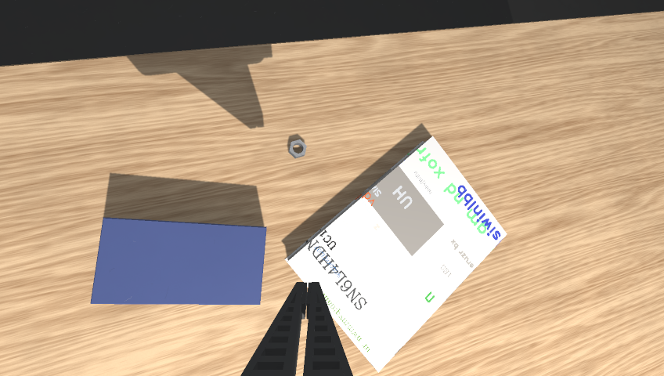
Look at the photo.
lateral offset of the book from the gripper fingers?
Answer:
right 0.08 meters
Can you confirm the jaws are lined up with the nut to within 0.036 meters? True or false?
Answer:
false
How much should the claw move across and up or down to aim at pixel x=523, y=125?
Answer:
right 0.26 meters, up 0.07 meters
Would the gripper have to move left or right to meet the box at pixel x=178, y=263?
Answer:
left
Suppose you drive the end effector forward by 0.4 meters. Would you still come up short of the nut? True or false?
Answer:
false
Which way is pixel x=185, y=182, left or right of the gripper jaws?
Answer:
left
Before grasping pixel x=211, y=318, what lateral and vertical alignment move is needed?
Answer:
left 0.10 meters, down 0.09 meters
